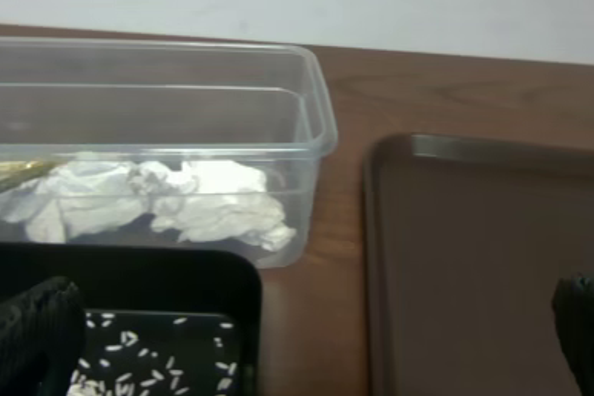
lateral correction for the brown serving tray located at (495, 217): right
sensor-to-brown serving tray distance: 37.3 centimeters
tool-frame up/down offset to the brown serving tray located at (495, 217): down by 15.4 centimeters
